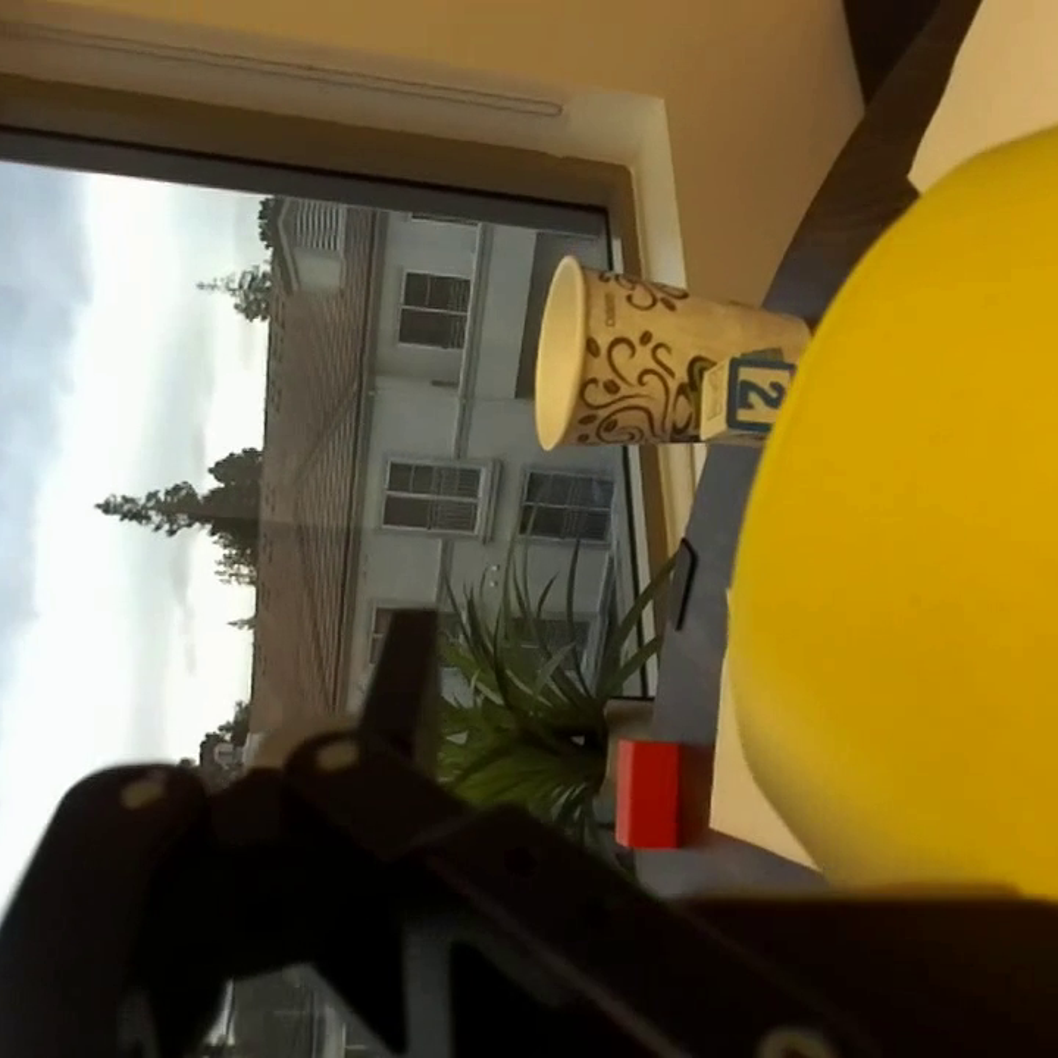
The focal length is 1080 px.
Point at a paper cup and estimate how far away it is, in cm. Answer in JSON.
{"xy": [631, 335], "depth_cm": 46.2}
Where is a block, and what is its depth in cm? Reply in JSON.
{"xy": [644, 758], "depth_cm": 61.1}
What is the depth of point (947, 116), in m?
0.40
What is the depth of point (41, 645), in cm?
130.0
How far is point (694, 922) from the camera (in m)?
0.08
